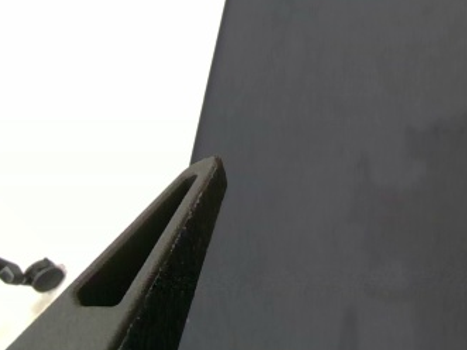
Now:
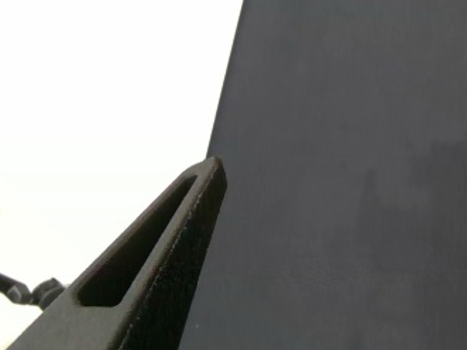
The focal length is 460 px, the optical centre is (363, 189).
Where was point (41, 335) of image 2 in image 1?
on the gripper
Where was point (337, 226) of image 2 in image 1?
[333, 213]
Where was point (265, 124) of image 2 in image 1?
[258, 105]
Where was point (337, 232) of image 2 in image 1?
[333, 219]
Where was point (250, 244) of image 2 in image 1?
[242, 232]
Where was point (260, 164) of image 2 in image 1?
[252, 147]
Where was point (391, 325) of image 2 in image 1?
[389, 317]
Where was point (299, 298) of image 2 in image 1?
[294, 289]
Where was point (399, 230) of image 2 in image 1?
[398, 218]
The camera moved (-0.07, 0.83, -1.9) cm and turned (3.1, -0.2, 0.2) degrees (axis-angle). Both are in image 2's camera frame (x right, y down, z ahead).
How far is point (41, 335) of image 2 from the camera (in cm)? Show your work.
Match in image 1: it moves with the camera, so can't triangulate
Depth ~ 7.1 cm
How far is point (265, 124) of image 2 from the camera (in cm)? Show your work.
Match in image 1: (258, 105)
Lens distortion: small
Corrected for the turn = (258, 105) rotated by (-3.1, 0.2, -0.2) degrees = (260, 131)
Parallax in y = 131 - 124 = 7 px, too small to triangulate
Depth ~ 42.8 cm
